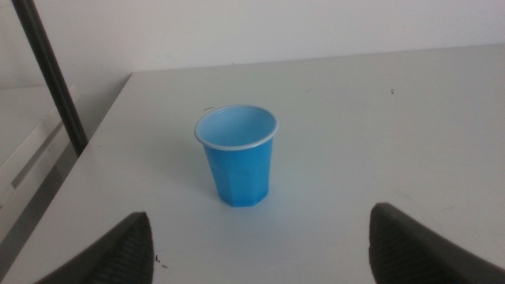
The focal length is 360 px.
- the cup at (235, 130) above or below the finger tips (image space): above
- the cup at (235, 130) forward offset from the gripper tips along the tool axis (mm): 226
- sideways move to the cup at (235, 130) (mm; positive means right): -20
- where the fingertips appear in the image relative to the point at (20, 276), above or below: above
